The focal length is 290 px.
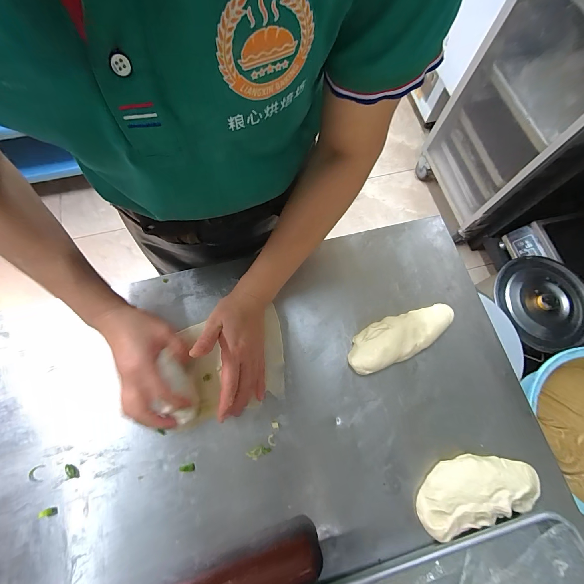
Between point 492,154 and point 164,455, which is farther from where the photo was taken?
point 492,154

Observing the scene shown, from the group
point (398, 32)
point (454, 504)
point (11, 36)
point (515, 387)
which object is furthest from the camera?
point (515, 387)

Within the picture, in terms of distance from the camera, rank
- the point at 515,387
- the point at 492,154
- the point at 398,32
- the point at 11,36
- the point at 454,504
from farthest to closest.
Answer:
1. the point at 492,154
2. the point at 515,387
3. the point at 454,504
4. the point at 398,32
5. the point at 11,36

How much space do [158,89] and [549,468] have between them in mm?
574

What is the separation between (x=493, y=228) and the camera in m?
1.30

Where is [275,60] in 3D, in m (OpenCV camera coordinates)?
(-0.009, -0.131, 0.163)

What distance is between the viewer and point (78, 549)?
33.9 cm

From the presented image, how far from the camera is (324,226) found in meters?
0.34

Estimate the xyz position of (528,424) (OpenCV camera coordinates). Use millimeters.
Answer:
(327, 183, 399)

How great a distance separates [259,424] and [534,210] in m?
1.38

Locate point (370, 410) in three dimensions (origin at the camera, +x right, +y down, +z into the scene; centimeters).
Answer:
(10.7, 16.2, 39.3)

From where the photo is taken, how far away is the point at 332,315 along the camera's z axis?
42.7 centimetres

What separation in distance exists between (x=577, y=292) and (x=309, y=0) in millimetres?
1236

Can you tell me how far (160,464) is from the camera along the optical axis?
367mm

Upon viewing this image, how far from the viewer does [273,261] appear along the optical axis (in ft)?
1.16

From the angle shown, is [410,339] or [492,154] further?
[492,154]

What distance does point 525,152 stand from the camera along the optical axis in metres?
1.00

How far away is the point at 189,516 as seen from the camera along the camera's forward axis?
0.35 metres

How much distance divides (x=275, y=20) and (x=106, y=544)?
20.65 inches

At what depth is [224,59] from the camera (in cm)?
15.4

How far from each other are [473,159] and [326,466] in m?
1.36

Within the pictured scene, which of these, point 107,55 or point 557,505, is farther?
point 557,505

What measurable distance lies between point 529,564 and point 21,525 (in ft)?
1.88
